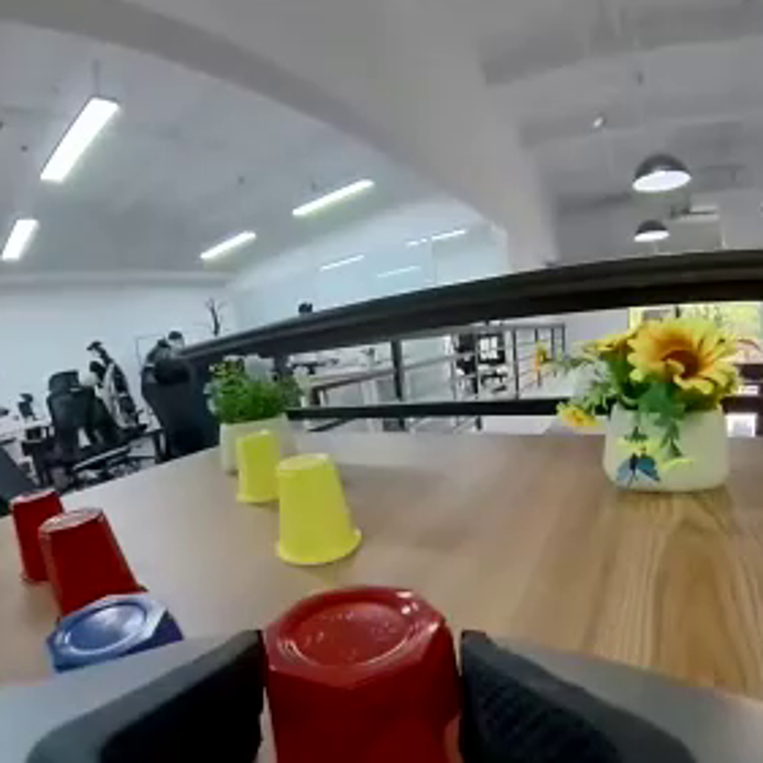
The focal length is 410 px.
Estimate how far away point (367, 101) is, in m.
1.826
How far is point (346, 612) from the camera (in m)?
0.104
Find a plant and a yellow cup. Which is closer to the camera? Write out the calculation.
Plant: pixel (237, 395), depth: about 62.9 cm
Yellow cup: pixel (316, 519), depth: about 32.2 cm
Depths: 32.2 < 62.9
Answer: yellow cup
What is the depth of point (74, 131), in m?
2.122
